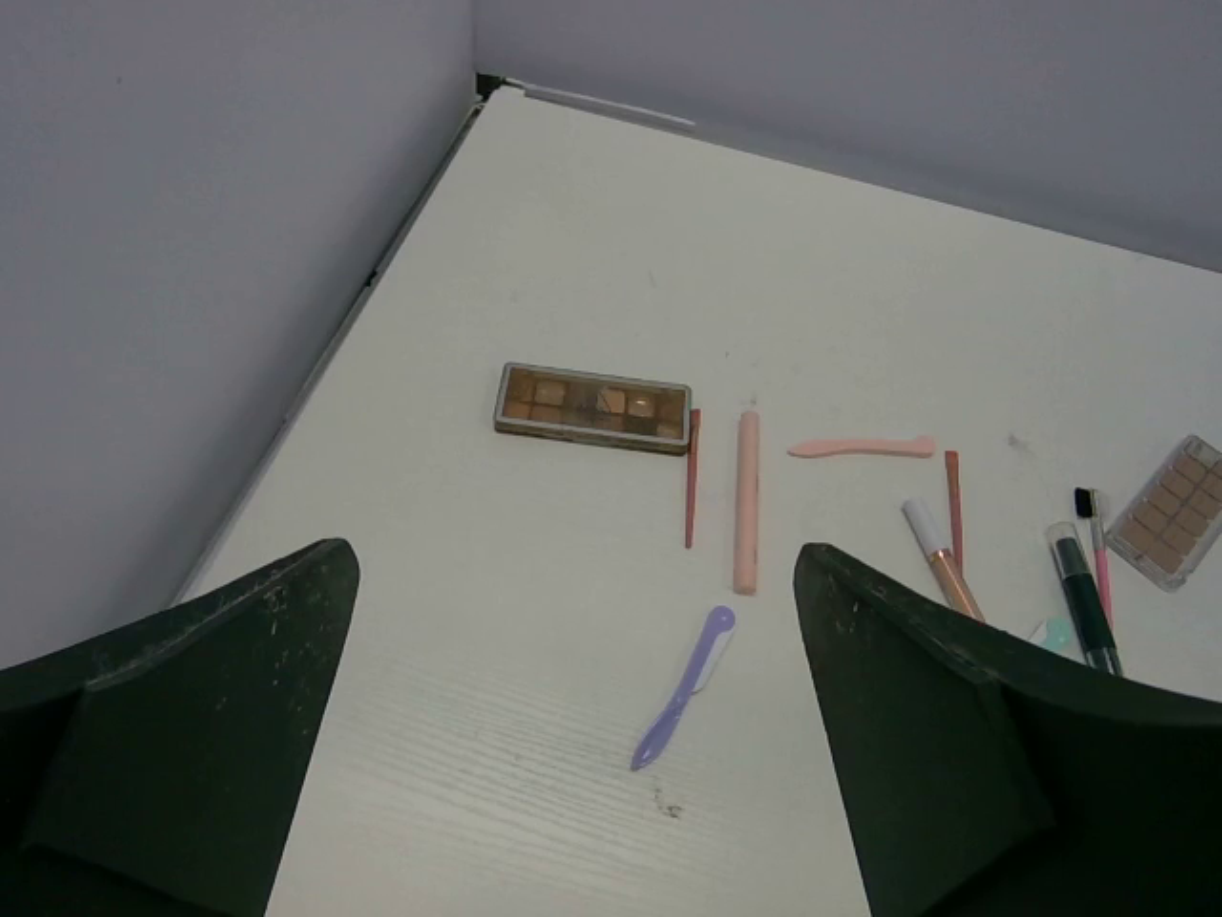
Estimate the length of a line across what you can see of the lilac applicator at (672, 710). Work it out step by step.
True span: about 10.3 cm
Edge pixels: (642, 767), (728, 607)
Apparent span = sqrt((728 - 642)^2 + (767 - 607)^2) = 182 px
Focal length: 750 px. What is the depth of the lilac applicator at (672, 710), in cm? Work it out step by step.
Depth = focal length * true span / apparent span = 750 * 10.3 / 182 = 42.4 cm
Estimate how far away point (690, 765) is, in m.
0.39
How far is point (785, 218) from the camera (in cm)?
63.2
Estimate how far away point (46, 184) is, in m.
0.29
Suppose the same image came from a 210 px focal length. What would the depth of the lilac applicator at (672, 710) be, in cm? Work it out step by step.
Depth = focal length * true span / apparent span = 210 * 10.3 / 182 = 11.9 cm
